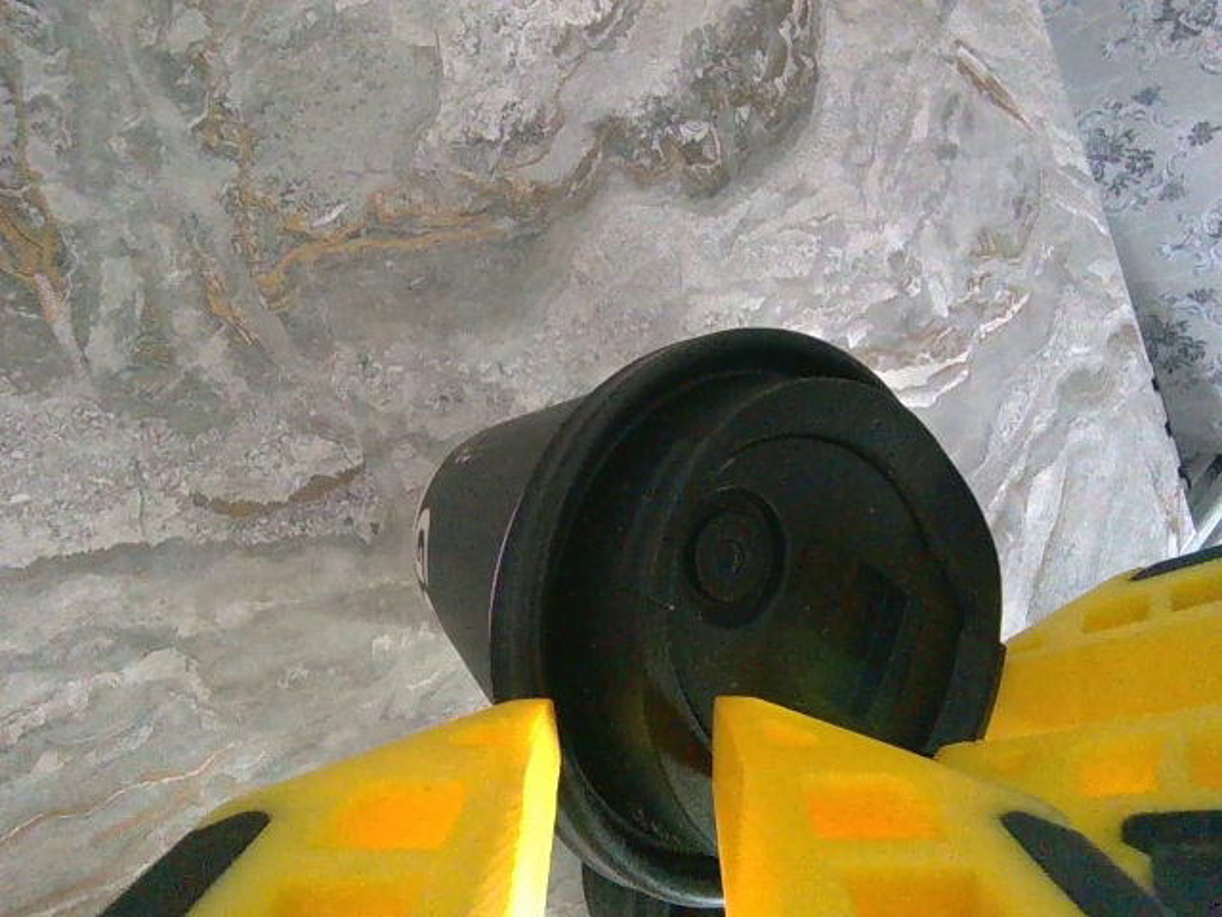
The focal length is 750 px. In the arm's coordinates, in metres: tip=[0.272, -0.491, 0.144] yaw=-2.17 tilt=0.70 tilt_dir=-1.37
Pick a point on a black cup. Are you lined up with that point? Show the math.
Black cup: pixel (736, 520)
Spot straight below the gripper: (626, 738)
Error right in the picture ≈ 0.017 m
Error up in the picture ≈ 0.028 m
Picture right, in the arm's axes = (cos(yaw), sin(yaw)) = (cos(-2.17), sin(-2.17)) = (-0.564, -0.826)
Picture up, in the arm's axes = (-sin(yaw), cos(yaw)) = (0.826, -0.564)
Move = error right * picture right + error up * picture up = 0.017 * (-0.564, -0.826) + 0.028 * (0.826, -0.564) = (0.014, -0.030) m
Goal = tip + move = (0.272, -0.491) + (0.014, -0.030) = (0.286, -0.521) m
Distance to move = sqrt(0.014^2 + (-0.030)^2) = 0.033 m
Lined up (within 0.02 m)? 0.033 >= 0.02, so no
